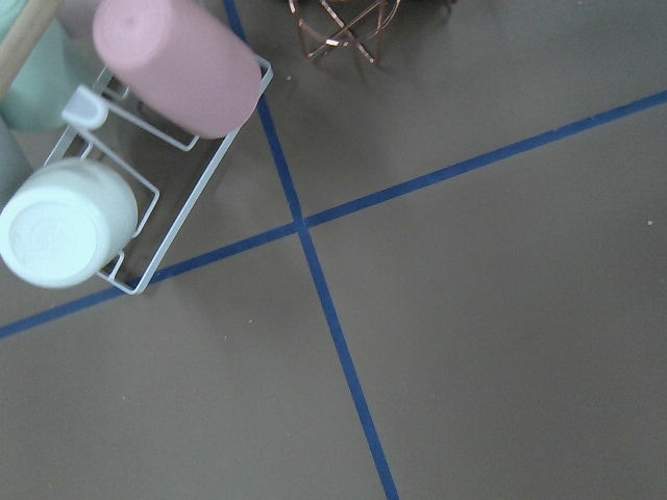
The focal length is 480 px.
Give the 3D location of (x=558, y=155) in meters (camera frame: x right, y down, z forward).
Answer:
(0.194, -0.084, 0.420)

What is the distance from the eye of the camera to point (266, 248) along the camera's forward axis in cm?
42.5

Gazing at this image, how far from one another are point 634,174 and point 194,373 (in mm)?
416

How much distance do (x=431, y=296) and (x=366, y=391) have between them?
0.098 meters

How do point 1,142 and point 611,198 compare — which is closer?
point 1,142

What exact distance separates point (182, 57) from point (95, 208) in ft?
0.341

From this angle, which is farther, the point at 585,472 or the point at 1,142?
the point at 585,472

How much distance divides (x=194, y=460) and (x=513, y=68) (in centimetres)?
43.9

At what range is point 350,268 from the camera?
42.1 cm

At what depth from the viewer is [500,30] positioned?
0.429m

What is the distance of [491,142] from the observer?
1.388 ft

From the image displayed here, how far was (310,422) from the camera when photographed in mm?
413

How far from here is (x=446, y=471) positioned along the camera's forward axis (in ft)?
1.329

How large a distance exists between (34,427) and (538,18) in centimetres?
57.1

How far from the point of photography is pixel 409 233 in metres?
0.421

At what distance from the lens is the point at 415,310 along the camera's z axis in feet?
1.364

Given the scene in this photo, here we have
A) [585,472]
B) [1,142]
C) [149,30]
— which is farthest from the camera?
[585,472]

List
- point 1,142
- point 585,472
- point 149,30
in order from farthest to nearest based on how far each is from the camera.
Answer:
1. point 585,472
2. point 1,142
3. point 149,30

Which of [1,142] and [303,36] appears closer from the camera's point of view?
[1,142]

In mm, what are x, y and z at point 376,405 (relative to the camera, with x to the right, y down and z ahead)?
(36, 130, 411)

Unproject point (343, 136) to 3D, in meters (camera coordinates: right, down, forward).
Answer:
(0.008, -0.103, 0.429)

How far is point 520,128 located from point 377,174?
13.0 cm

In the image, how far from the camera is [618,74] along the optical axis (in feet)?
1.386
